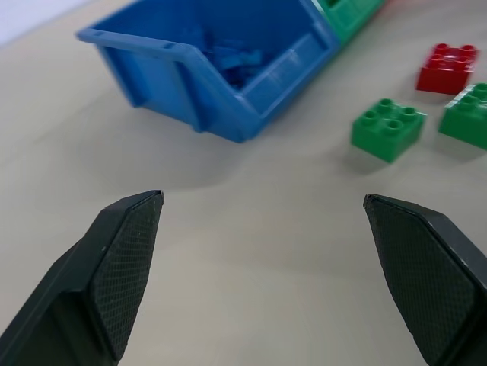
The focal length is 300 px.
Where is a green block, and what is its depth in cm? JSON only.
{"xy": [388, 129], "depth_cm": 18.2}
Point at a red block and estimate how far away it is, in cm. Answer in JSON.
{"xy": [447, 70], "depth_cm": 21.3}
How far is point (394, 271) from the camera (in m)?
0.084
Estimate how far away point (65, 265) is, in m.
0.061
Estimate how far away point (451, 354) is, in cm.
6.3
